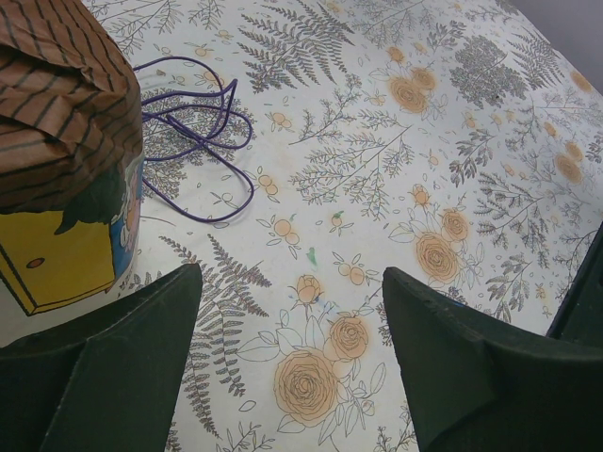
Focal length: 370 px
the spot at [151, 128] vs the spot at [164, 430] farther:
spot at [151, 128]
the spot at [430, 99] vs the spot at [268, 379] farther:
spot at [430, 99]
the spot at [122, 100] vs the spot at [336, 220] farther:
spot at [336, 220]
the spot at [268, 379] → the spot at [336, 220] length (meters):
0.12
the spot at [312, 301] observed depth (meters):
0.23
